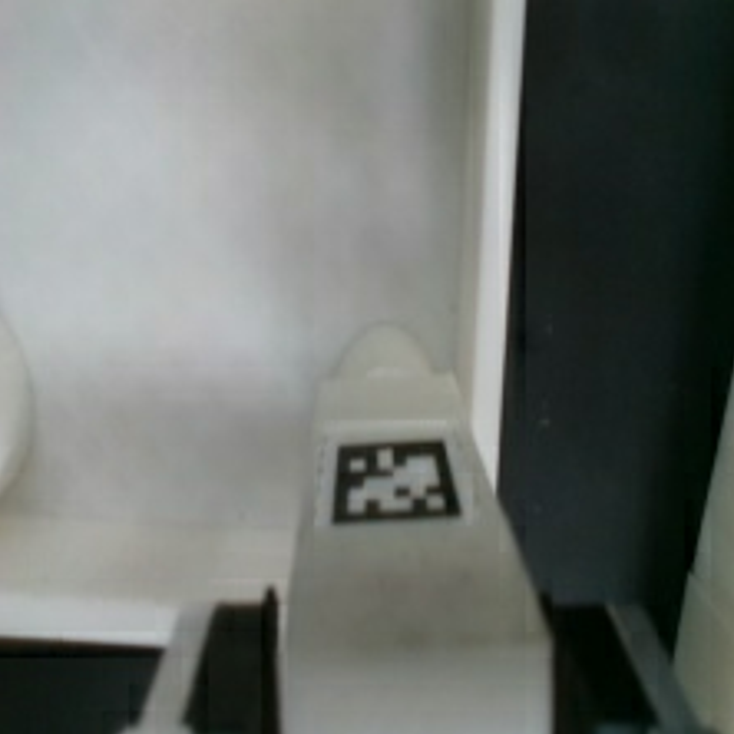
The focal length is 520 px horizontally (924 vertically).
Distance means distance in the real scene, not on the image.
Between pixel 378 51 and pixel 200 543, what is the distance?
88 millimetres

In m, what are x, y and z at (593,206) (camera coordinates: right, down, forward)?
(0.062, -0.025, 0.143)

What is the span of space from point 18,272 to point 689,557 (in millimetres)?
198

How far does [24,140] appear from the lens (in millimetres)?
137

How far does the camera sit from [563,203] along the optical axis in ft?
0.469

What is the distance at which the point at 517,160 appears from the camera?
141 mm

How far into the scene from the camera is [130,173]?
0.138 m

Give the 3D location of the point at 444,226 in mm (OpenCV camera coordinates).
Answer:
(21, -21, 141)

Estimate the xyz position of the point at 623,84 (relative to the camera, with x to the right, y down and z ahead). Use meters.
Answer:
(0.068, -0.042, 0.139)

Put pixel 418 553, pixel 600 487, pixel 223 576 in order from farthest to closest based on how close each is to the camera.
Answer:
pixel 600 487
pixel 223 576
pixel 418 553

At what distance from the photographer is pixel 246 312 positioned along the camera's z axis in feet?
0.471

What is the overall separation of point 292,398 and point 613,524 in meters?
0.097

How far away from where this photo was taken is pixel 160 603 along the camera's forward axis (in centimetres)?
12.5

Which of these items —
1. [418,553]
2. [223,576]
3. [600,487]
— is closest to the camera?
[418,553]

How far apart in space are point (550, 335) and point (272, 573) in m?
0.085

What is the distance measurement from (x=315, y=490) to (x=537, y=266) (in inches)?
3.48

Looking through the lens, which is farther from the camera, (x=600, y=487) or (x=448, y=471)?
(x=600, y=487)

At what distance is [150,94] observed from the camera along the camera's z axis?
0.445 ft

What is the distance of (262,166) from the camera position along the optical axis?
13.8 cm

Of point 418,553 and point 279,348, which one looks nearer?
point 418,553

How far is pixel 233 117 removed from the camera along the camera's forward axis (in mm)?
137

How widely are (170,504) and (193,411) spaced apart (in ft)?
0.056

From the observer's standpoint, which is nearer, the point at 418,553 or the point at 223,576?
the point at 418,553
